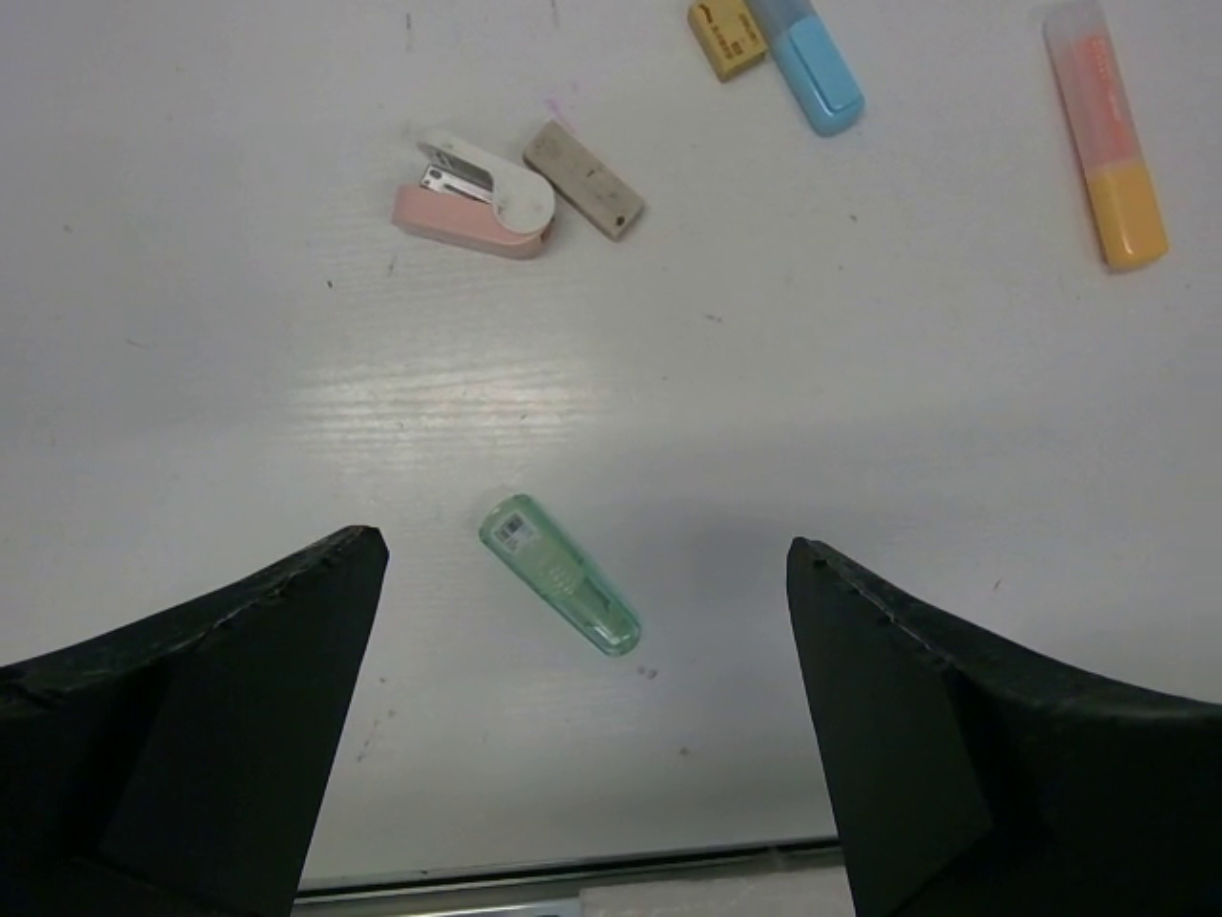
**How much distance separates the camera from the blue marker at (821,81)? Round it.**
about 12 in

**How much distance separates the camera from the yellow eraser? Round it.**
about 12 in

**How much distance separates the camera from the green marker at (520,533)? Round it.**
about 13 in

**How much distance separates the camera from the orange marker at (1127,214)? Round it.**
about 13 in

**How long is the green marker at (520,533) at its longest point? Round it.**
about 3 in

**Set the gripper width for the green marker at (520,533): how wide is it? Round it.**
about 1 in

